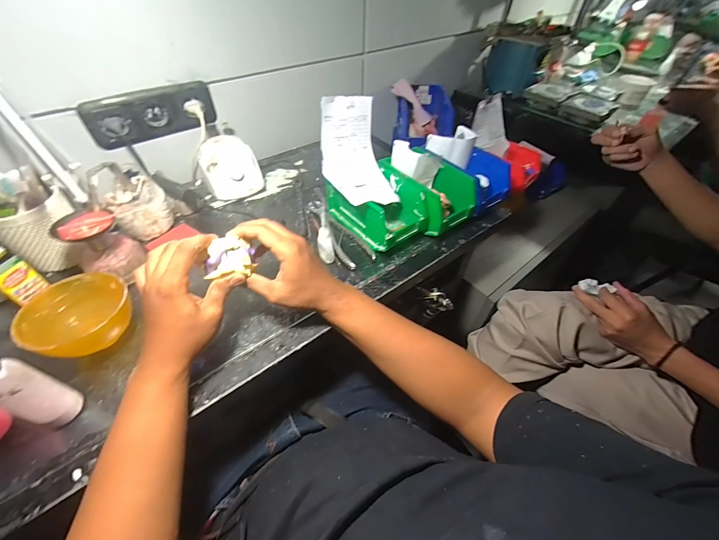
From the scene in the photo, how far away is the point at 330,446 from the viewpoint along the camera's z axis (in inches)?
14.42

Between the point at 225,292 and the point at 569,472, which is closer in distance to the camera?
the point at 569,472

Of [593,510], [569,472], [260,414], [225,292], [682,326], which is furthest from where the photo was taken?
[682,326]

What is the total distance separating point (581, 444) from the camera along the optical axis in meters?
0.27

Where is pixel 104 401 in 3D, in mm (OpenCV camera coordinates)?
(-295, 153, 353)

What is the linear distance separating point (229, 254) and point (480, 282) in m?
0.57

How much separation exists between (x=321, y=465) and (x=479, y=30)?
1186mm

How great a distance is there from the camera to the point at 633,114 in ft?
2.81

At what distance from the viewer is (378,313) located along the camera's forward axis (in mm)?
397

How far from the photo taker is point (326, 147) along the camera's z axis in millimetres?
490

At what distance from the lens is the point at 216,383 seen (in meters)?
0.37

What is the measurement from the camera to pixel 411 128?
0.84 m

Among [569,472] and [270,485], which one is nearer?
[569,472]

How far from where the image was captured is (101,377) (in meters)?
0.37

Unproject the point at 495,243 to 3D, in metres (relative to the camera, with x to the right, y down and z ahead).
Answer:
(0.348, -0.066, 0.778)

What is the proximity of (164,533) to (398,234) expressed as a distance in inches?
17.26

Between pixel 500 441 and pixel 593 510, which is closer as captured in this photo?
pixel 593 510

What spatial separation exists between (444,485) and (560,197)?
2.828 ft

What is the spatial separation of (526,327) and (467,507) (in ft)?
1.40

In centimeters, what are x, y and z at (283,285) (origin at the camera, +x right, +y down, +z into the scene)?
(-9.3, 1.9, 37.6)

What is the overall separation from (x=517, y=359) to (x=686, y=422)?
26.9cm

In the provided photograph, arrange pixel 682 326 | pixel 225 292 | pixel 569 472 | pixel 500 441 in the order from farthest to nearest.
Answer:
1. pixel 682 326
2. pixel 225 292
3. pixel 500 441
4. pixel 569 472

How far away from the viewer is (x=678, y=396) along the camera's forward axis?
1.772 ft
